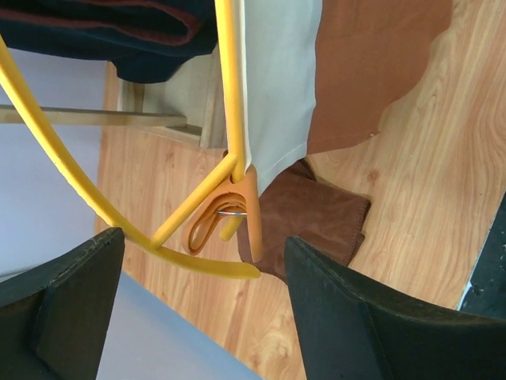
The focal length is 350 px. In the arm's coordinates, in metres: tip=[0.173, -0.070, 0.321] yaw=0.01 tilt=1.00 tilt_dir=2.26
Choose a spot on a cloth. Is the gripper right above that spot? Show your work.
Cloth: pixel (147, 35)
Going straight down, the gripper lands at: (410, 183)
Gap right in the picture ~ -0.189 m
Gap up in the picture ~ 0.142 m
Picture right, in the arm's axes = (cos(yaw), sin(yaw)) = (cos(0.01), sin(0.01)) = (1.000, 0.010)
Picture up, in the arm's axes = (-sin(yaw), cos(yaw)) = (-0.010, 1.000)
Move = gap right * picture right + gap up * picture up = -0.189 * (1.000, 0.010) + 0.142 * (-0.010, 1.000) = (-0.190, 0.140) m
New position = tip + move = (0.173, -0.070) + (-0.190, 0.140) = (-0.017, 0.070) m
Length of the move = sqrt((-0.190)**2 + 0.140**2) = 0.236 m
Lined up (within 0.02 m)? 0.236 >= 0.02, so no
